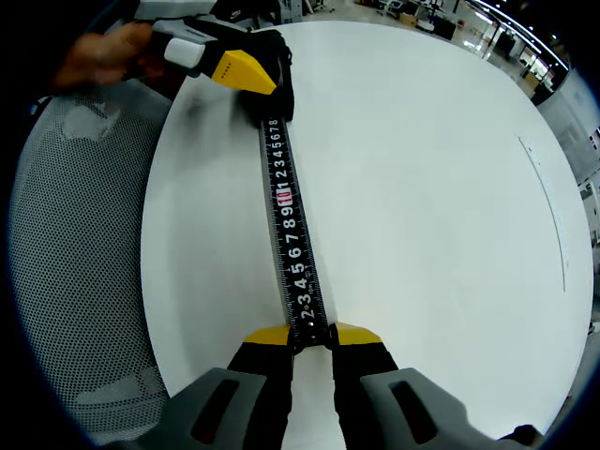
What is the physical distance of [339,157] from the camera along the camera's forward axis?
0.521 ft

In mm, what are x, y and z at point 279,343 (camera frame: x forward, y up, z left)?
(82, -53, 13)

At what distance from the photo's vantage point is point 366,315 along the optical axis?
0.412 feet

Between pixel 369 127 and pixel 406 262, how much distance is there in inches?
5.08

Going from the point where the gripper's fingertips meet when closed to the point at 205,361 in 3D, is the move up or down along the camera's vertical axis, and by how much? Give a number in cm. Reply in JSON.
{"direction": "down", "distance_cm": 4.2}

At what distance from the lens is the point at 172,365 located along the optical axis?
0.382ft

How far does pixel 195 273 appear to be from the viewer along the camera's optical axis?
13.8 cm

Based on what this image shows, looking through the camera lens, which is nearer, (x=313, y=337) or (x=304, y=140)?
(x=313, y=337)

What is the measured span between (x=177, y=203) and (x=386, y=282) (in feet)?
0.62

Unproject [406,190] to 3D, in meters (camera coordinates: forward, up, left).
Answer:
(0.149, 0.034, -0.082)

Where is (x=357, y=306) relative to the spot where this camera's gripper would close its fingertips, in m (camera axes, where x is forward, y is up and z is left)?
(0.002, 0.010, -0.031)

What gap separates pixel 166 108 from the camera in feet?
0.67

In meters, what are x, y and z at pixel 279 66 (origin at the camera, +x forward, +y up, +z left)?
(0.117, 0.131, 0.022)

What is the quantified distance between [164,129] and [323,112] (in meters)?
0.21

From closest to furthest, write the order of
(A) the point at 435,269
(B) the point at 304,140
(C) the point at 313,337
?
1. (C) the point at 313,337
2. (A) the point at 435,269
3. (B) the point at 304,140

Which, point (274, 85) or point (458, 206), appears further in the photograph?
point (458, 206)

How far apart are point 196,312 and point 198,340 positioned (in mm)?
24

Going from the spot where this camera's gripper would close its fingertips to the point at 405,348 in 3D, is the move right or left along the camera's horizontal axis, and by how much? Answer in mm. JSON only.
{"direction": "right", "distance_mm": 69}

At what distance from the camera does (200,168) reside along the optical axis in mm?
165

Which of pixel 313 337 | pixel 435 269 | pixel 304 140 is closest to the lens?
pixel 313 337

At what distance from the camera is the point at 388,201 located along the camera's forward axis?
14.7 cm

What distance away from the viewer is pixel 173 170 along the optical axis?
16.7 cm

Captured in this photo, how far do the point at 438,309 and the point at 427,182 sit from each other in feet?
0.36

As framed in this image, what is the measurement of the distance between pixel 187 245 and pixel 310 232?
0.337 feet

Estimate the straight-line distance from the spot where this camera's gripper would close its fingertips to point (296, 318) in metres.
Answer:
0.02

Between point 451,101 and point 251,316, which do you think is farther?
point 451,101

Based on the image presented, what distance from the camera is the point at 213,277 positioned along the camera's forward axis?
137 millimetres
